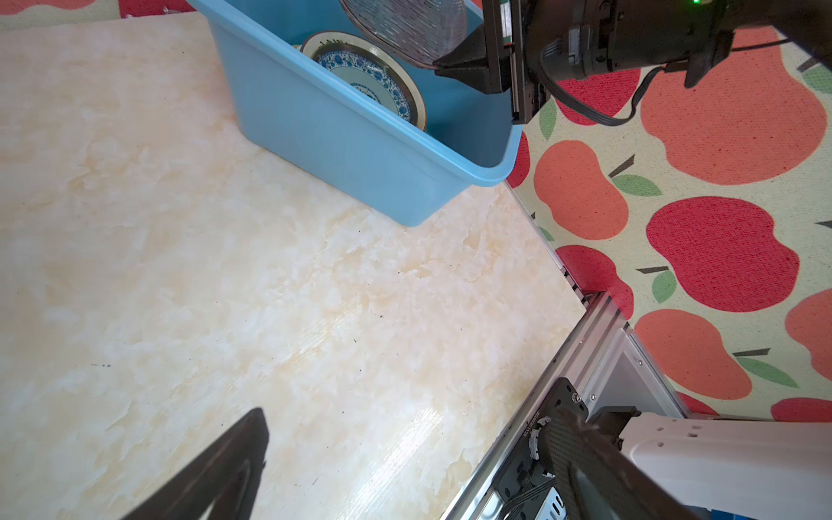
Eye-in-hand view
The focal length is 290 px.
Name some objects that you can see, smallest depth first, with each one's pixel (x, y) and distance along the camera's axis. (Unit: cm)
light blue plastic bin: [287, 104]; 28.9 cm
blue patterned plate: [371, 71]; 42.5 cm

